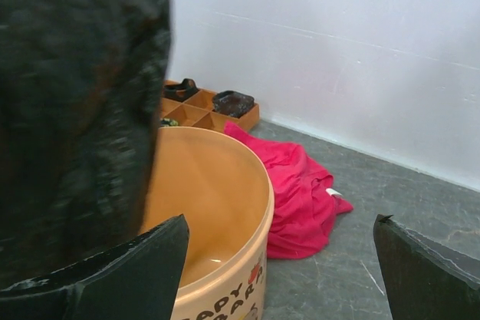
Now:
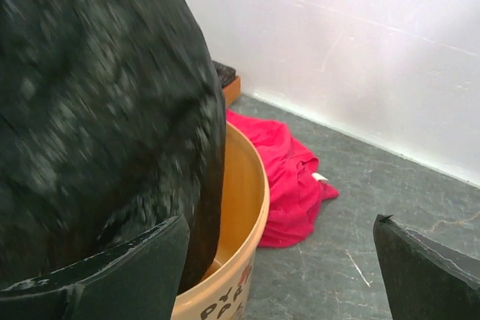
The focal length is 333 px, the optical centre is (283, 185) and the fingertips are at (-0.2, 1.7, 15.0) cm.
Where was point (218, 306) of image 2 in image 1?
[230, 300]
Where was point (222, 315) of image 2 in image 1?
[236, 310]
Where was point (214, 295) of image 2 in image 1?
[224, 286]
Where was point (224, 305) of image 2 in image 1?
[236, 301]
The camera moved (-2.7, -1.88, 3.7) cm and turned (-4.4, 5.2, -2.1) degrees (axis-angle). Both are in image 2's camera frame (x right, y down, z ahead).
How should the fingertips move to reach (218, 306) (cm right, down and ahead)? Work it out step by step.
Same point in image 1: (230, 300)
Lens distortion: small
Without the rotation = (230, 300) rotated by (4.4, -5.2, 2.1) degrees = (196, 271)
Disparity in y = 271 − 306 = -35 px
Pixels from centre = 271 − 185 = 86 px
Depth = (focal length × move down − pixels from centre × move ahead) ÷ disparity = (333 × (-1.88) − 86 × 3.7) ÷ (-35) = (-626.04 − 318.2) ÷ (-35) = -944.24 ÷ (-35) = 27.0 cm
Right of the camera = (x − centre x) × depth ÷ focal length = (218 − 283) × 27.0 ÷ 333 = -5.3 cm
Down from the camera = (y − centre y) × depth ÷ focal length = (306 − 185) × 27.0 ÷ 333 = 9.8 cm
Offset = (right, down, depth) − fingertips = (-5.3, 9.8, 27.0) − (-0.2, 1.7, 15.0) = (-5.1, 8.1, 12.0) cm
Between the fingers? no
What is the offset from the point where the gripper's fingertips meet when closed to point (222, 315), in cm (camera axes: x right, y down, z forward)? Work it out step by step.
Same point in image 1: (236, 310)
Lens distortion: small
Without the rotation = (236, 310) rotated by (4.4, -5.2, 2.1) degrees = (202, 281)
Disparity in y = 281 − 315 = -34 px
Pixels from centre = 281 − 185 = 96 px
Depth = (focal length × move down − pixels from centre × move ahead) ÷ disparity = (333 × (-1.88) − 96 × 3.7) ÷ (-34) = (-626.04 − 355.2) ÷ (-34) = -981.24 ÷ (-34) = 28.9 cm
Right of the camera = (x − centre x) × depth ÷ focal length = (222 − 283) × 28.9 ÷ 333 = -5.3 cm
Down from the camera = (y − centre y) × depth ÷ focal length = (315 − 185) × 28.9 ÷ 333 = 11.3 cm
Offset = (right, down, depth) − fingertips = (-5.3, 11.3, 28.9) − (-0.2, 1.7, 15.0) = (-5.1, 9.6, 13.9) cm
Between the fingers? no
